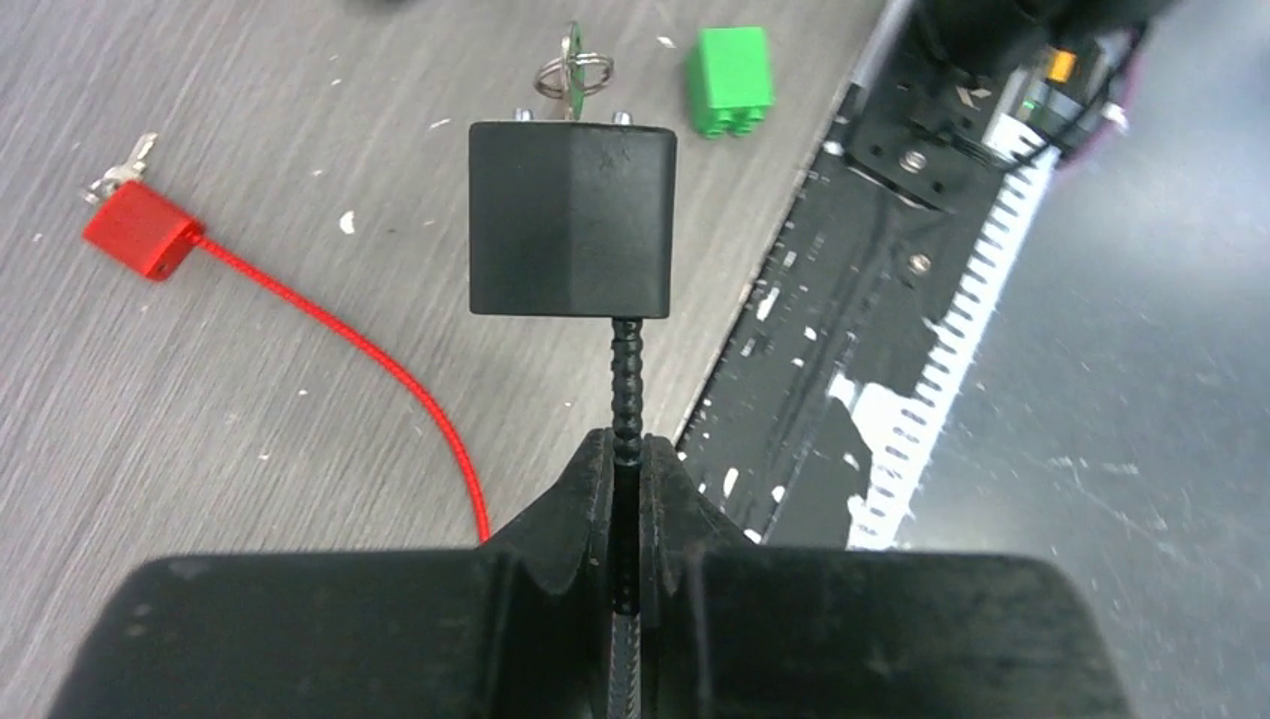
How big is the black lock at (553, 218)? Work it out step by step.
Actual size ≈ 3.2 cm
Edges: (470, 217), (671, 221)
Size in the image = sqrt((671 - 470)^2 + (221 - 217)^2) = 201 px
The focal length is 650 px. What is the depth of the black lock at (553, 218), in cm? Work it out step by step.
Distance = focal length * actual size / size in the image = 650 * 3.2 / 201 = 10.3 cm
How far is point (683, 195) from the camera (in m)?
0.335
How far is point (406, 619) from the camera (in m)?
0.032
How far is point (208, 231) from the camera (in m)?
0.298
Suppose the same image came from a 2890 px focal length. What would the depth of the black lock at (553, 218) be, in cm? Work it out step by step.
Distance = focal length * actual size / size in the image = 2890 * 3.2 / 201 = 46.0 cm
